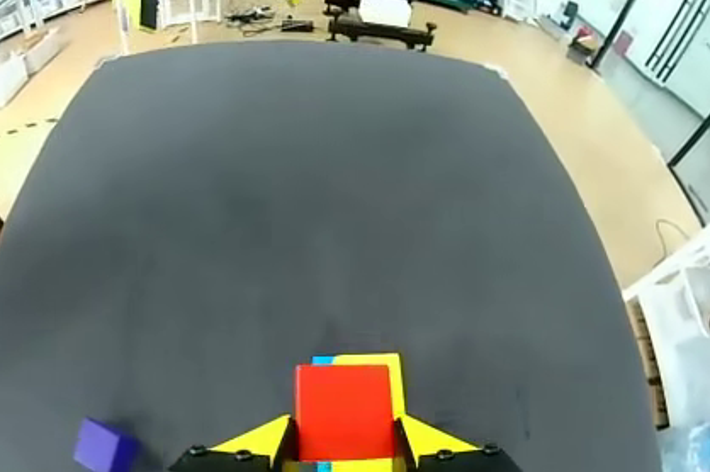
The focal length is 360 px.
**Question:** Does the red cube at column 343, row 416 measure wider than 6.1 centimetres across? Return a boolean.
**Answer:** false

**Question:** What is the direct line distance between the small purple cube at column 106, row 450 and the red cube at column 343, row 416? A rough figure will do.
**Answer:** 17 centimetres

